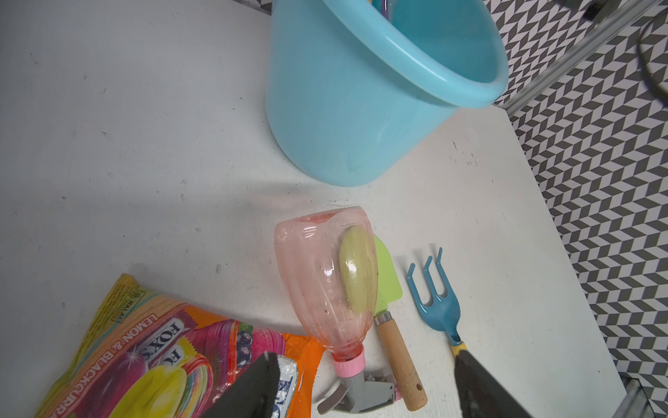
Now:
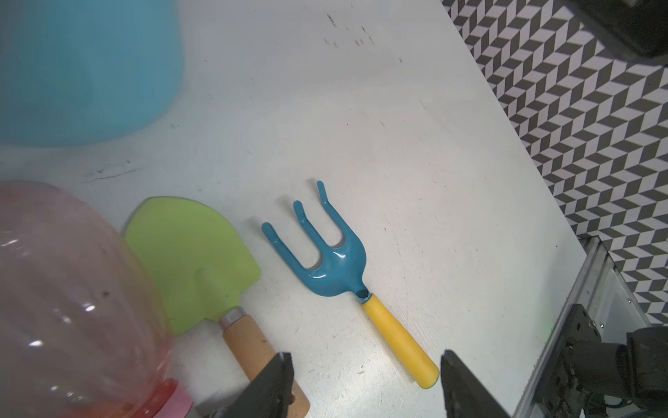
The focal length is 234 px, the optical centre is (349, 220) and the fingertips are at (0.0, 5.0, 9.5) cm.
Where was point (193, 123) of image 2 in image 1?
[378, 187]
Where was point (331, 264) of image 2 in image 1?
[437, 307]
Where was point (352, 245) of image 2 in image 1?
[452, 301]
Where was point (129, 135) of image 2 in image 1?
[351, 187]
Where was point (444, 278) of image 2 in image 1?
[506, 354]
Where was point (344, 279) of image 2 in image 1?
[442, 322]
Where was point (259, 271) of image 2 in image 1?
[401, 293]
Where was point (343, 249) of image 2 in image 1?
[445, 300]
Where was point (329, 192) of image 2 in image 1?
[442, 257]
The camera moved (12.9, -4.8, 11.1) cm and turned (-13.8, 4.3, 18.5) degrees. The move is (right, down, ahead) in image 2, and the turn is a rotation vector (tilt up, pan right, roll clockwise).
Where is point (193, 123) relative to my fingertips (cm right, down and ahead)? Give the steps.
In image 1: (378, 187)
Lens distortion: small
Without the rotation = (378, 187) rotated by (13.8, -4.3, -18.5) degrees = (340, 122)
Disparity in x = 340 − 193 = 147 px
Pixels from centre = 340 − 349 = -9 px
Depth = (focal length × move right − pixels from centre × move ahead) / disparity = (234 × 12.9 − (-9) × 11.1) / 147 = (3018.6 − (-99.9)) / 147 = 3118.5 / 147 = 21.2 cm
Right of the camera ≈ -14.3 cm
Down from the camera ≈ -8.3 cm
Offset = (right, down, depth) − fingertips = (-14.3, -8.3, 21.2) − (0.0, 5.0, 9.5) = (-14.3, -13.3, 11.7) cm
Would the fingertips close on that exact spot? no
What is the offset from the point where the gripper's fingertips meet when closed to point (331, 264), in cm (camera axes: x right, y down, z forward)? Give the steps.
In image 1: (437, 307)
Lens distortion: small
Without the rotation = (437, 307) rotated by (13.8, -4.3, -18.5) degrees = (427, 220)
Disparity in x = 427 − 331 = 96 px
Pixels from centre = 427 − 349 = 78 px
Depth = (focal length × move right − pixels from centre × move ahead) / disparity = (234 × 12.9 − 78 × 11.1) / 96 = (3018.6 − 865.8) / 96 = 2152.8 / 96 = 22.4 cm
Right of the camera ≈ -1.8 cm
Down from the camera ≈ 3.9 cm
Offset = (right, down, depth) − fingertips = (-1.8, 3.9, 22.4) − (0.0, 5.0, 9.5) = (-1.8, -1.1, 12.9) cm
Would the fingertips close on that exact spot? no
